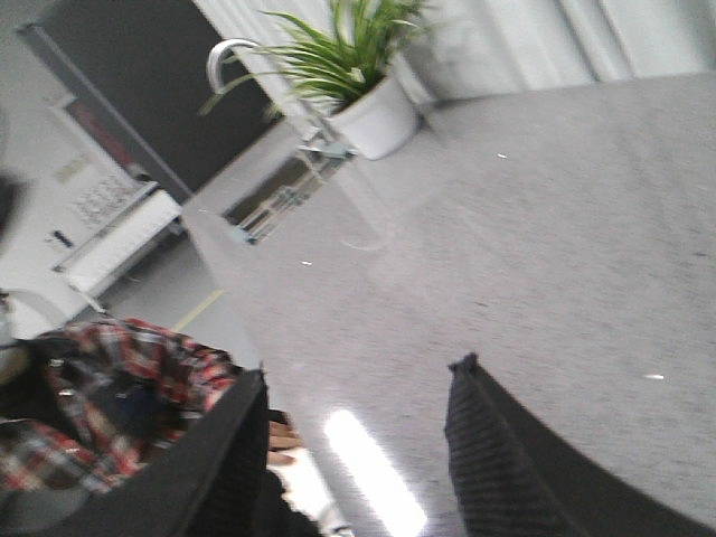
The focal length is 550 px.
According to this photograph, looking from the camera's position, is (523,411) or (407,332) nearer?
(523,411)

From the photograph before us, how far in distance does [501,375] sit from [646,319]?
129 mm

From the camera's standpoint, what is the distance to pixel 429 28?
1.048 metres

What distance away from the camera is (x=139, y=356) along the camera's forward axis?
95.6 cm

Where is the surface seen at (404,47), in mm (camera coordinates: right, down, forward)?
(90, -447, 1176)

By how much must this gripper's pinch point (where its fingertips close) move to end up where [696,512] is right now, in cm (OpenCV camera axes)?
(19.4, 11.8, 20.4)

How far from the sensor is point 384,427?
544mm

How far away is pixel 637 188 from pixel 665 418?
11.41 inches

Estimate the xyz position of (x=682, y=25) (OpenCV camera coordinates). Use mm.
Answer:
(372, -269, 641)

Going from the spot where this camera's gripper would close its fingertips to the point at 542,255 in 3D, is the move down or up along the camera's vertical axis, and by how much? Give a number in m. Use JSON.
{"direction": "up", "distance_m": 0.033}

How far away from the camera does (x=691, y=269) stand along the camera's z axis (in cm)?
46.1

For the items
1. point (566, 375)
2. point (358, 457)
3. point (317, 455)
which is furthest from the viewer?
point (317, 455)

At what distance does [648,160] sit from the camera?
2.001 ft

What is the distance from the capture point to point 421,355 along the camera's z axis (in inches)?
23.53

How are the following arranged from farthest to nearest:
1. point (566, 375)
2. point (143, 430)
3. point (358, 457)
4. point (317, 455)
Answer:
point (143, 430) → point (317, 455) → point (358, 457) → point (566, 375)

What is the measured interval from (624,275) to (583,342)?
0.264 feet

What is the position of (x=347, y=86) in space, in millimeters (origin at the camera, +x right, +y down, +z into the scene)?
(-31, -352, 1136)

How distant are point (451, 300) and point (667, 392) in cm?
27.7

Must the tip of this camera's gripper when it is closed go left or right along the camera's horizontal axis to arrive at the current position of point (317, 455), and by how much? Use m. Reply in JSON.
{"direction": "left", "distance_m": 0.048}

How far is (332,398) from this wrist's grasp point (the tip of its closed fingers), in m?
0.541

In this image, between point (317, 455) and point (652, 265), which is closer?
point (652, 265)

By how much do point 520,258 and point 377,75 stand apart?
654mm

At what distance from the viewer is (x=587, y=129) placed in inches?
29.34

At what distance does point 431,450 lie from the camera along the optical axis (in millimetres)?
484

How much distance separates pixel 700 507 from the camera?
32.2cm

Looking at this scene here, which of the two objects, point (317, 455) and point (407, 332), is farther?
point (407, 332)

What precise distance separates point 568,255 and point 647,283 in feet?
0.329
